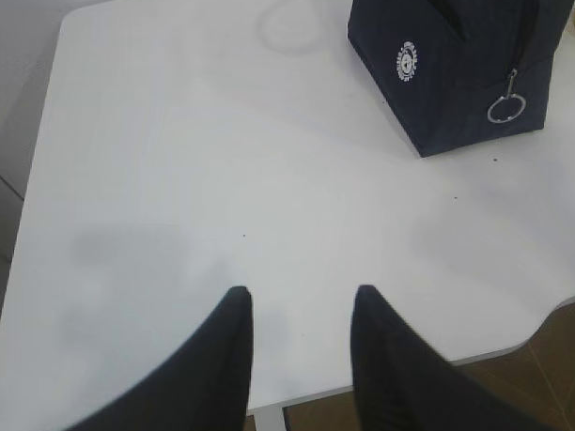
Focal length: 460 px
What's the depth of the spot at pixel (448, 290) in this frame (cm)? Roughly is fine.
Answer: 37 cm.
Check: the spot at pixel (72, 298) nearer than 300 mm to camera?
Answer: Nope.
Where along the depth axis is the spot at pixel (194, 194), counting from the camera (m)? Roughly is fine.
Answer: 0.46 m.
